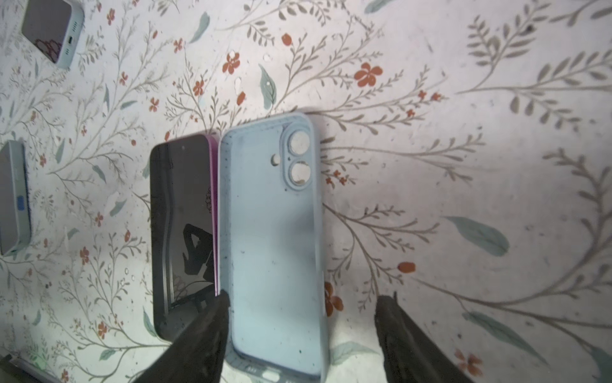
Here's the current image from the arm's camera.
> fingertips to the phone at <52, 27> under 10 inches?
no
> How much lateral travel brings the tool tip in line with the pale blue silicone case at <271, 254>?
0.9 inches to the left to line up with the pale blue silicone case at <271, 254>.
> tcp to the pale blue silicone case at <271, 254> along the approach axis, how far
I'd say 1.8 inches.
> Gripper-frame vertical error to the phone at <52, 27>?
The up/down offset of the phone at <52, 27> from the tool axis, in the gripper's frame, is 5.4 inches up.
